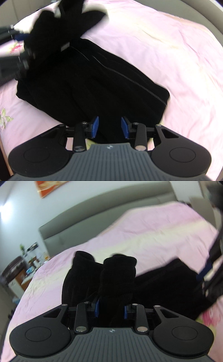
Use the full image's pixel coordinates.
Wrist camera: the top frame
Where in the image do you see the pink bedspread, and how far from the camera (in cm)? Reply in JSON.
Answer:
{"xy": [160, 48], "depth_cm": 37.0}

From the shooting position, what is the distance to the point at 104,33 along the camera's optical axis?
37.5 cm

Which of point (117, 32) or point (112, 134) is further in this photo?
point (117, 32)

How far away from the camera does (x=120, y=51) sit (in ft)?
1.10

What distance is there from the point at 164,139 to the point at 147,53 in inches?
13.78

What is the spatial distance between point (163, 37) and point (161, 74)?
0.27 metres

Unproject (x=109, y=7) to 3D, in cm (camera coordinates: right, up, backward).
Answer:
(-0.3, 58.0, -51.4)

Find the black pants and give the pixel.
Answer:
(86,86)

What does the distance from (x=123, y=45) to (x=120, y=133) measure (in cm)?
29.9

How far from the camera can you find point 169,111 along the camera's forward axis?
25.9 centimetres

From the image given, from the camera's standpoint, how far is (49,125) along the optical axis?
0.684ft

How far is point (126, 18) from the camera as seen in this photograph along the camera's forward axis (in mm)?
459

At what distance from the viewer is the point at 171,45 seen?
1.303 feet

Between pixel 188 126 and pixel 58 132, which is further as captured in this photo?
pixel 188 126

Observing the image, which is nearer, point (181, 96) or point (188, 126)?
point (188, 126)

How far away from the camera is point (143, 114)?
222mm

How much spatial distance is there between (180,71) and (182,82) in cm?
5.5

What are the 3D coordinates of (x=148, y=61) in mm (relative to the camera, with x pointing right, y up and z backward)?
(135, 114, -329)

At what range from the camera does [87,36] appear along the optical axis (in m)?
0.36
